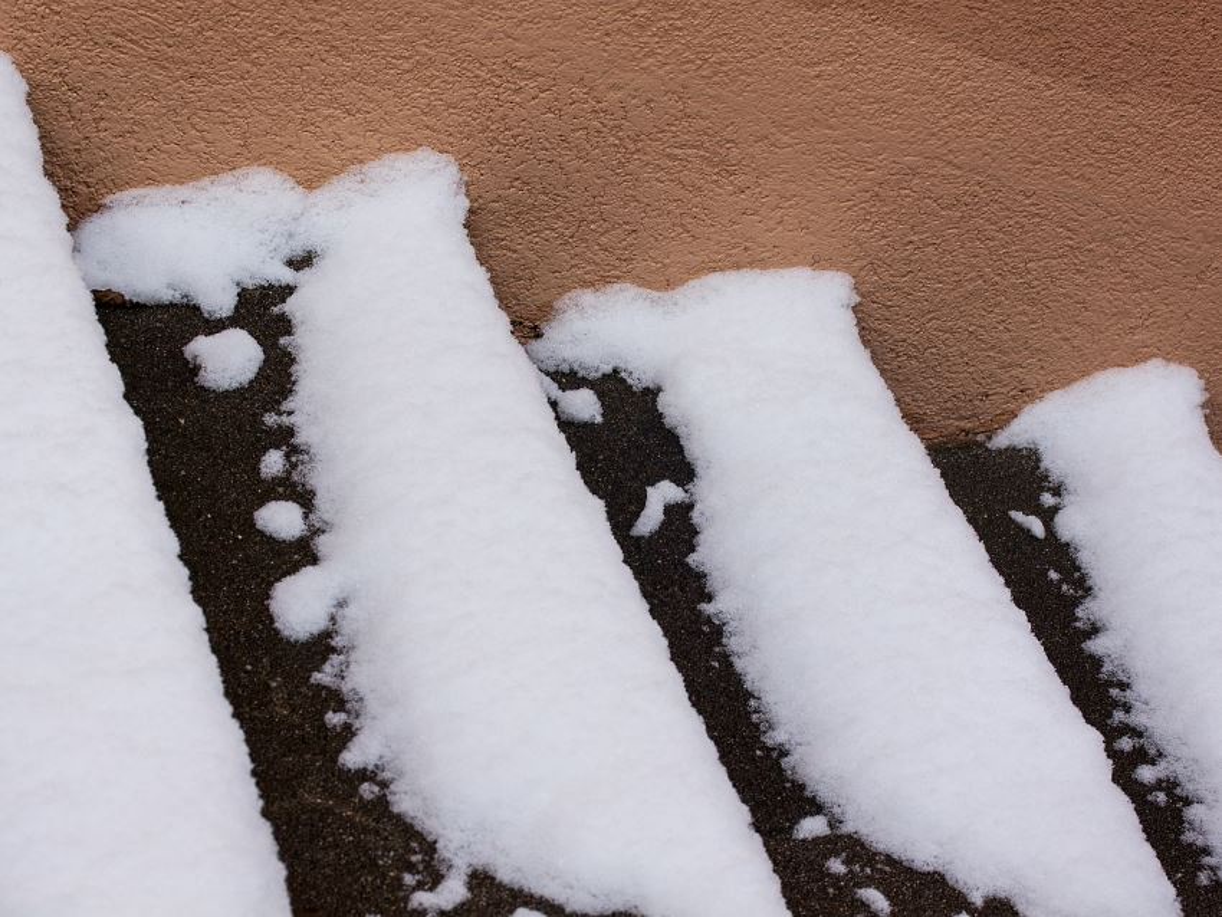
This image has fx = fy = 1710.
est. distance the spot at pixel column 1009, row 296 to the small snow patch seen at column 224, row 358 (m):
0.7
distance the spot at pixel column 485, row 779 to the spot at pixel column 416, row 361 (m):
0.4
distance from camera to the small snow patch seen at column 224, row 358 (m):
1.4
nearer the camera, the spot at pixel column 1009, row 296 or the spot at pixel column 176, row 427:
spot at pixel column 176, row 427
depth at the spot at pixel column 485, row 779 (m):
1.2
